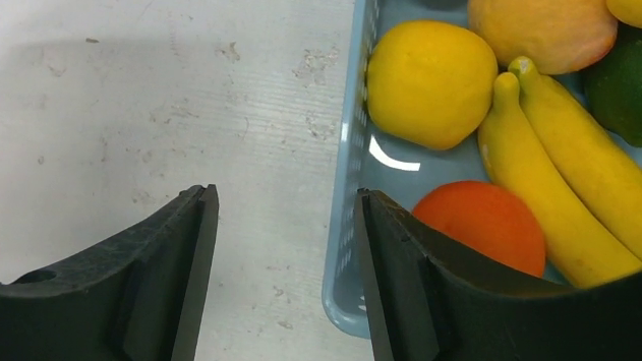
Q: Side offset from my fingertips to the food at pixel (542,19) in inches?
A: Maybe 5.3 inches right.
Q: quick check: the basket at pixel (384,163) left or right of the tool tip
A: From what I can see, right.
Q: 2 inches forward along the gripper axis — would that still leave it short of the basket? (Y/N)
A: Y
Q: What is the forward (approach-axis) distance from the jaw tips to the food at pixel (542,19) in inches?
A: 4.6 inches forward.
